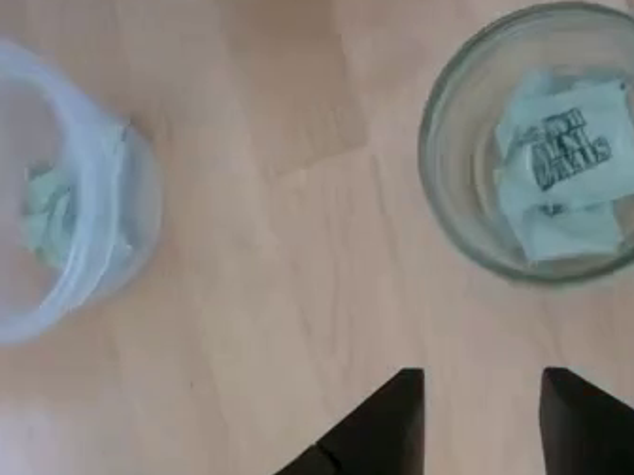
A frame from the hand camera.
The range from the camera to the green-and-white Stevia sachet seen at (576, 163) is 17.2 centimeters.
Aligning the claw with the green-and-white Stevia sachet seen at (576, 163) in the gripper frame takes 3.7 centimeters right and 3.0 centimeters up.
